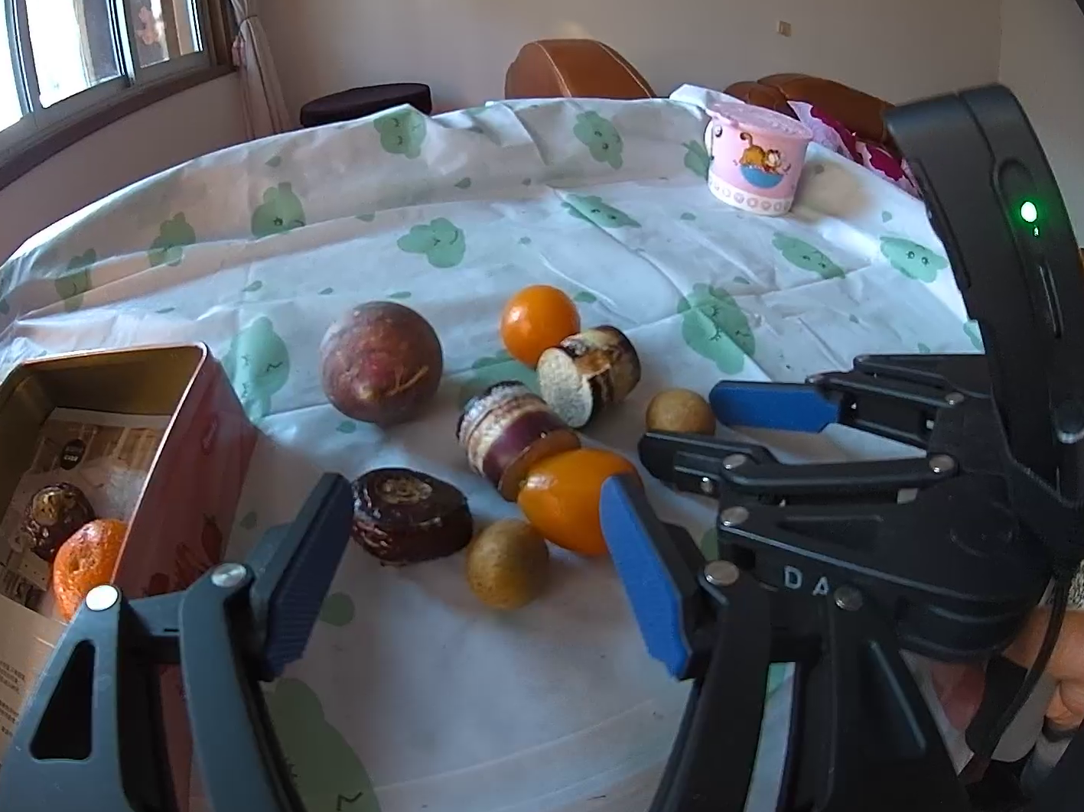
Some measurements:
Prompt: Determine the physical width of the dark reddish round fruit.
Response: Just about 4.6 centimeters.

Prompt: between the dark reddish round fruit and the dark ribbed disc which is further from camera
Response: The more distant is the dark reddish round fruit.

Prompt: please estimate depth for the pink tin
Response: About 15.0 centimeters from the camera.

